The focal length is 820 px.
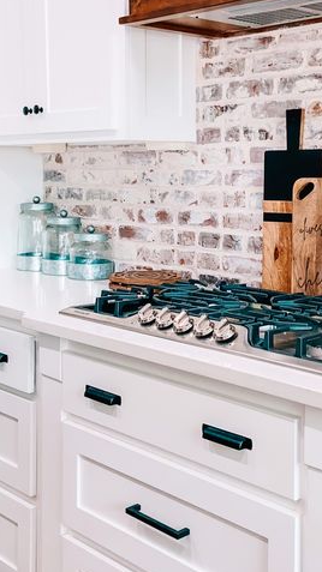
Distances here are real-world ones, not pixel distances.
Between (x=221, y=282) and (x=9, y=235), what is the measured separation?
3.72 ft

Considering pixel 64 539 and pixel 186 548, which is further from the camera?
pixel 64 539

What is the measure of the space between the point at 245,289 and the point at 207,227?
35cm

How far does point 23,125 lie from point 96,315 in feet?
3.05

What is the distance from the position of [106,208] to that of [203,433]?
1.41 meters

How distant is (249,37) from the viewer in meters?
2.27

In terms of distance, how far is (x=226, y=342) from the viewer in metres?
1.69

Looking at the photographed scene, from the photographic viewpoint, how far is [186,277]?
2571mm

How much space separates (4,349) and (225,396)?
0.89 m

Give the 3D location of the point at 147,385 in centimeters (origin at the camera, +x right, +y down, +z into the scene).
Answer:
(-3, 21, 178)

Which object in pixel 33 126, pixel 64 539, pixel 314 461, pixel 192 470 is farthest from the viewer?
pixel 33 126

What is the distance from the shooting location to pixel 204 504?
166 centimetres

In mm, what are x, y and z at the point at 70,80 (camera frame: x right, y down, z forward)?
(-270, -611, 2417)

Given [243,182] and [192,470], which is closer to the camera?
[192,470]

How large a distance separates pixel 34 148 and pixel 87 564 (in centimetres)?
162

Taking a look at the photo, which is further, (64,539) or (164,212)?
(164,212)

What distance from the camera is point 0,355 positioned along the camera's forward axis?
2.28m

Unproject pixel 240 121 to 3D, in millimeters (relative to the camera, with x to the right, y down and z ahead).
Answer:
(231, -475, 2347)

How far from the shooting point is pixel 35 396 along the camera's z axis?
2.21 meters

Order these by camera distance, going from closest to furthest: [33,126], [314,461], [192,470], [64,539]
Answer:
[314,461]
[192,470]
[64,539]
[33,126]

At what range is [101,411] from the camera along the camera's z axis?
75.8 inches

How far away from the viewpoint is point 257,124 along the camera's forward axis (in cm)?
230

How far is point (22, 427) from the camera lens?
2260mm
